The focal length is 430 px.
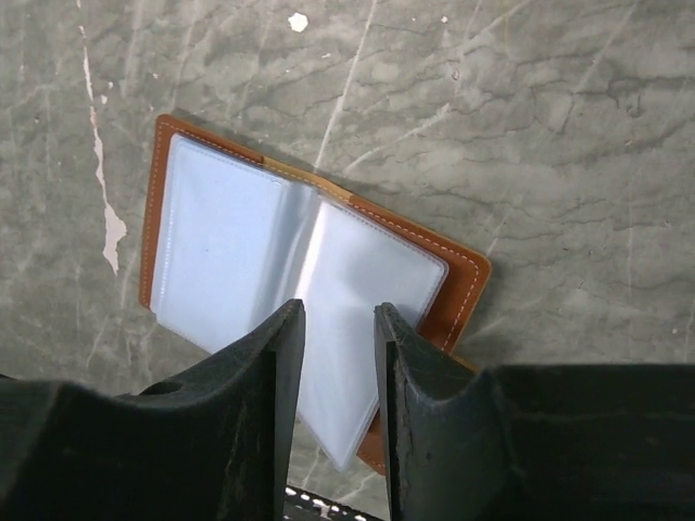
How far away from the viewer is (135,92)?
0.20m

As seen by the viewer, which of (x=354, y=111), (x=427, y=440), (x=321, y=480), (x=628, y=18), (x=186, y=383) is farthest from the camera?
(x=321, y=480)

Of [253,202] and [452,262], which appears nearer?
[452,262]

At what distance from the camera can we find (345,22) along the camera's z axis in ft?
0.51

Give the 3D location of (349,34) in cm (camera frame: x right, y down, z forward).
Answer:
(-0.2, -8.1, 15.5)

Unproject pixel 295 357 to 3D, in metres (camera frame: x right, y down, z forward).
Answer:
(-0.019, 0.032, 0.135)

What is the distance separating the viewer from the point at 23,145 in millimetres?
238

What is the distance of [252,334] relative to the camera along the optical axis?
0.366 ft

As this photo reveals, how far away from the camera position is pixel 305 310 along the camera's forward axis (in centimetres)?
18.2

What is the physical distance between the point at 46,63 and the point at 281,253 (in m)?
0.16

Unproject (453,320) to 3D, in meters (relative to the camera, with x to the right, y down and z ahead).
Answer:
(0.036, 0.024, 0.159)

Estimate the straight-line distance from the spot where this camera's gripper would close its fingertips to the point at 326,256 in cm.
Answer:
2.9

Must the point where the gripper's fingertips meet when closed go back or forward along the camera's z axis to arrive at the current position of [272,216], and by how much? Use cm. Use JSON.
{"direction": "forward", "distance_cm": 2.5}

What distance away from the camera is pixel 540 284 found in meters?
0.15

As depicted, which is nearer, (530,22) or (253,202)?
(530,22)

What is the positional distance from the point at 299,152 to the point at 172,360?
0.14m

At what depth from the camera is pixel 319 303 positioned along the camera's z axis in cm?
17.7

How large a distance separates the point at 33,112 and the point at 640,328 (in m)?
0.30

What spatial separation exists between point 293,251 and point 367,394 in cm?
6.6

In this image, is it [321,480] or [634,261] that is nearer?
[634,261]

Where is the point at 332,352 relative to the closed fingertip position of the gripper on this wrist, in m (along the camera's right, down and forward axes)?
(-0.006, 0.023, 0.028)

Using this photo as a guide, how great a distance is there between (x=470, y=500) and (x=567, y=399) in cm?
1.8

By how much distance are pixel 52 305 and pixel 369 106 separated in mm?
241

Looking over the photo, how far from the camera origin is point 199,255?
0.19 m

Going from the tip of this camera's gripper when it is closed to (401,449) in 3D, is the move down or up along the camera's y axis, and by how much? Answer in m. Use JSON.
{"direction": "down", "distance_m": 0.017}

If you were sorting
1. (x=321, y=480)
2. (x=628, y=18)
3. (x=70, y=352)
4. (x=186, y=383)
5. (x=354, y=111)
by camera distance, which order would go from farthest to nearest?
1. (x=70, y=352)
2. (x=321, y=480)
3. (x=354, y=111)
4. (x=628, y=18)
5. (x=186, y=383)

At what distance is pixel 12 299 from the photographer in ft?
0.93
